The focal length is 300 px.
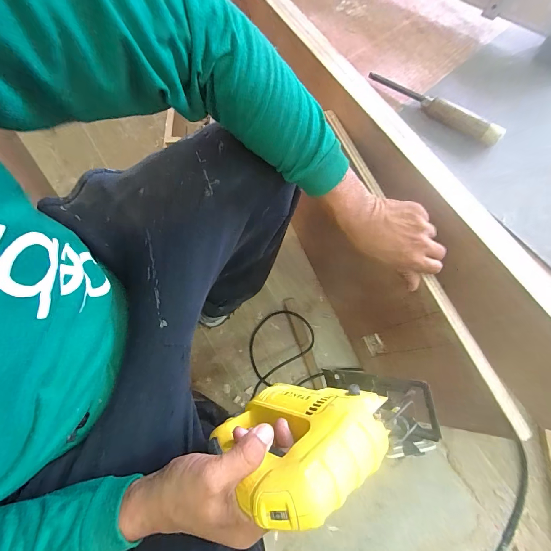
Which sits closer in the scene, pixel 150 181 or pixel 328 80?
pixel 150 181

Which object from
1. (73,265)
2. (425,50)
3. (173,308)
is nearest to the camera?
(73,265)

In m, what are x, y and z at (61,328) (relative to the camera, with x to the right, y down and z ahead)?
(-0.201, 0.050, 0.282)

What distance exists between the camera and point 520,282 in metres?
0.40

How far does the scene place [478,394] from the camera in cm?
41.6

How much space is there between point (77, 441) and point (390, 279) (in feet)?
1.62

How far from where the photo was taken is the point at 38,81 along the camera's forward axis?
180mm

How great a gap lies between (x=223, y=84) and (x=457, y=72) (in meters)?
0.48

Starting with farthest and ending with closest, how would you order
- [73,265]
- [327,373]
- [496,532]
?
[496,532] → [327,373] → [73,265]

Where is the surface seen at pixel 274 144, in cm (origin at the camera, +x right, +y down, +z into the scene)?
(-0.2, -13.8, 31.6)

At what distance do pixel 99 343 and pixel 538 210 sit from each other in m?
0.63

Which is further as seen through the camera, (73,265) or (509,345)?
(509,345)

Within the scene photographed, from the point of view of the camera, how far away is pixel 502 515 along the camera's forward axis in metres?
0.67

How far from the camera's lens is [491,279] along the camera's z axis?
1.431ft

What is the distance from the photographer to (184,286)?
381 mm

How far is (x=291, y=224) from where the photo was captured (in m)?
0.82

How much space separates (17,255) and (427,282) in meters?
0.46

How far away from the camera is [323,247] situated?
710 millimetres

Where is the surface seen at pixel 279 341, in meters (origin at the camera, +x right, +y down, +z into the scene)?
(0.009, 0.169, 0.768)

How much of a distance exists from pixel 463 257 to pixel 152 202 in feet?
1.49

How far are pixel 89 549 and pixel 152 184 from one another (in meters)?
0.38

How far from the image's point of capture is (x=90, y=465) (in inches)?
12.87

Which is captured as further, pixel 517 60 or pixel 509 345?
pixel 517 60
